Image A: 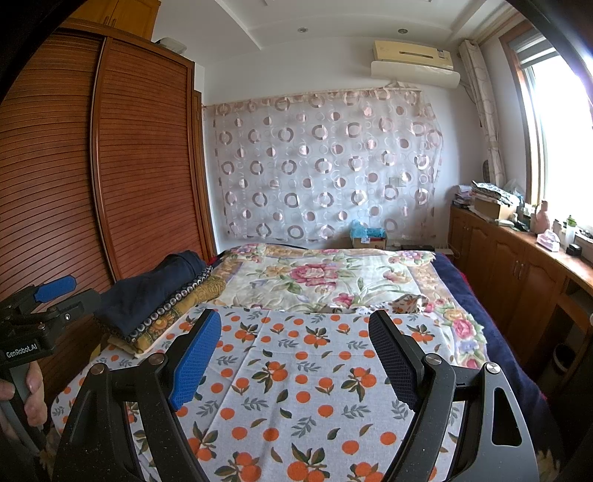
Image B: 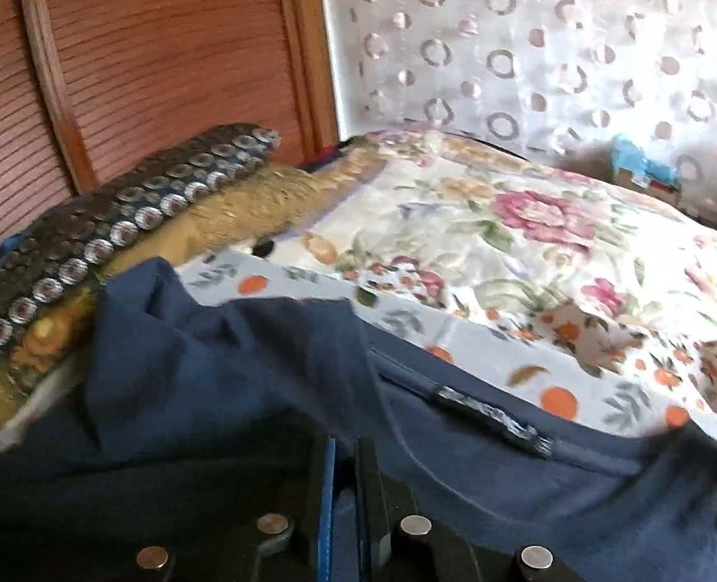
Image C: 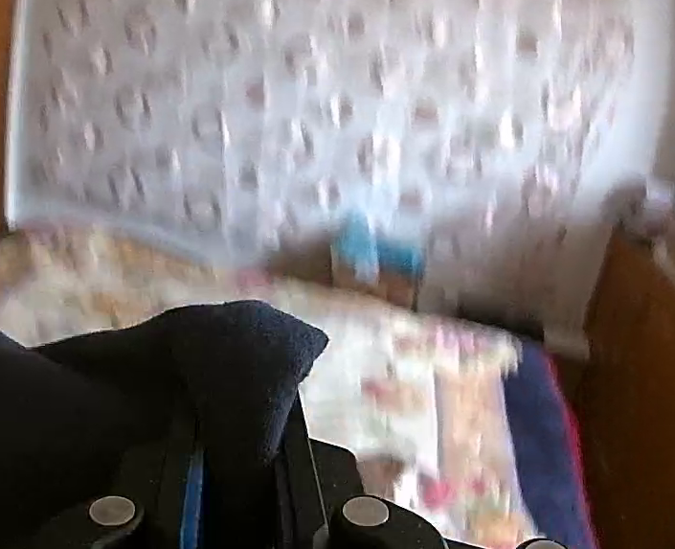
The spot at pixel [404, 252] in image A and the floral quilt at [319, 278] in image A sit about 61.9 cm from each other.
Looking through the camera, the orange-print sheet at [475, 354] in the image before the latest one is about 19.3 cm away.
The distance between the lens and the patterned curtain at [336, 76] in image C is 202.9 cm.
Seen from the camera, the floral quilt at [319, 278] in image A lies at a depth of 115.8 cm.
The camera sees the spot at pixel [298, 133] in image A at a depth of 184.7 cm.
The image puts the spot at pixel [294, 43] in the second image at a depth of 93.4 cm.
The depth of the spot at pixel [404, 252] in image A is 134.4 cm.
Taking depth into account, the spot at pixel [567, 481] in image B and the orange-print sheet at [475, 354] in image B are 8.0 cm apart.
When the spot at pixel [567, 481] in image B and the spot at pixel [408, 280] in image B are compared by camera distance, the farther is the spot at pixel [408, 280] in image B.
